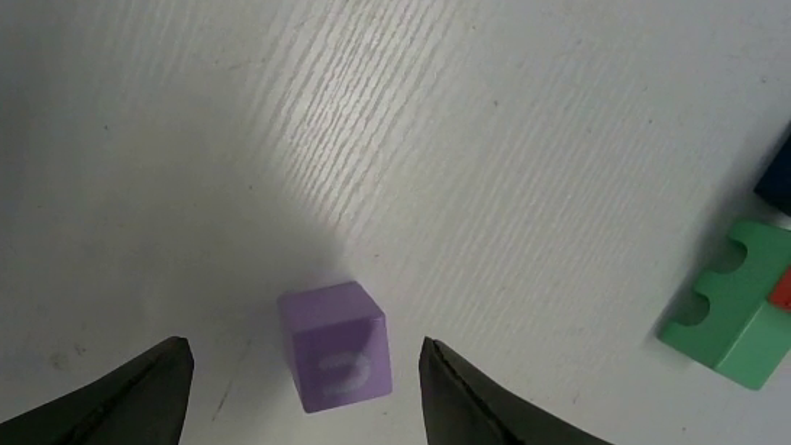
The arm must reach the purple block @ 335,335, starting from the green block @ 741,339; which direction across the image is that, right or left? Answer in JSON.
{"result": "left"}

From the camera's angle, does the purple block @ 335,335 head right if it's pushed at the green block @ 741,339? Answer in JSON.
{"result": "yes"}

